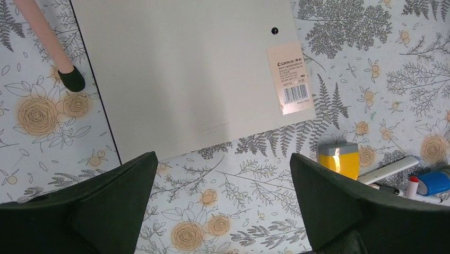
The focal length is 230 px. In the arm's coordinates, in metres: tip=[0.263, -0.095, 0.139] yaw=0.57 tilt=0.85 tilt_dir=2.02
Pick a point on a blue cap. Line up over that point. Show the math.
Blue cap: pixel (434, 182)
Spot straight below the gripper: (210, 142)
Gap right in the picture ~ 0.290 m
Gap up in the picture ~ -0.055 m
Picture right, in the arm's axes = (cos(yaw), sin(yaw)) = (cos(0.57), sin(0.57)) = (0.842, 0.540)
Picture up, in the arm's axes = (-sin(yaw), cos(yaw)) = (-0.540, 0.842)
Move = gap right * picture right + gap up * picture up = 0.290 * (0.842, 0.540) + (-0.055) * (-0.540, 0.842) = (0.274, 0.110) m
Goal = tip + move = (0.263, -0.095) + (0.274, 0.110) = (0.537, 0.015) m
Length of the move = sqrt(0.274**2 + 0.110**2) = 0.295 m
Lined up to begin with (within 0.02 m)? 0.295 >= 0.02, so no
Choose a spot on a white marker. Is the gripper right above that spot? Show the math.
White marker: pixel (390, 170)
Spot straight below the gripper: (210, 142)
Gap right in the picture ~ 0.240 m
Gap up in the picture ~ -0.041 m
Picture right, in the arm's axes = (cos(yaw), sin(yaw)) = (cos(0.57), sin(0.57)) = (0.842, 0.540)
Picture up, in the arm's axes = (-sin(yaw), cos(yaw)) = (-0.540, 0.842)
Move = gap right * picture right + gap up * picture up = 0.240 * (0.842, 0.540) + (-0.041) * (-0.540, 0.842) = (0.224, 0.095) m
Goal = tip + move = (0.263, -0.095) + (0.224, 0.095) = (0.487, 0.000) m
Length of the move = sqrt(0.224**2 + 0.095**2) = 0.243 m
Lined up (within 0.02 m)? 0.243 >= 0.02, so no
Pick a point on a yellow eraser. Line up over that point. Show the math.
Yellow eraser: pixel (339, 159)
Spot straight below the gripper: (210, 142)
Gap right in the picture ~ 0.157 m
Gap up in the picture ~ -0.021 m
Picture right, in the arm's axes = (cos(yaw), sin(yaw)) = (cos(0.57), sin(0.57)) = (0.842, 0.540)
Picture up, in the arm's axes = (-sin(yaw), cos(yaw)) = (-0.540, 0.842)
Move = gap right * picture right + gap up * picture up = 0.157 * (0.842, 0.540) + (-0.021) * (-0.540, 0.842) = (0.144, 0.067) m
Goal = tip + move = (0.263, -0.095) + (0.144, 0.067) = (0.407, -0.028) m
Length of the move = sqrt(0.144**2 + 0.067**2) = 0.159 m
Lined up to begin with (within 0.02 m)? 0.159 >= 0.02, so no
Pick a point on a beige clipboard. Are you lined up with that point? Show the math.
Beige clipboard: pixel (185, 69)
Spot straight below the gripper: (210, 142)
Gap right in the picture ~ -0.027 m
Gap up in the picture ~ 0.084 m
Picture right, in the arm's axes = (cos(yaw), sin(yaw)) = (cos(0.57), sin(0.57)) = (0.842, 0.540)
Picture up, in the arm's axes = (-sin(yaw), cos(yaw)) = (-0.540, 0.842)
Move = gap right * picture right + gap up * picture up = -0.027 * (0.842, 0.540) + 0.084 * (-0.540, 0.842) = (-0.068, 0.056) m
Goal = tip + move = (0.263, -0.095) + (-0.068, 0.056) = (0.195, -0.039) m
Length of the move = sqrt((-0.068)**2 + 0.056**2) = 0.088 m
Lined up (within 0.02 m)? 0.088 >= 0.02, so no
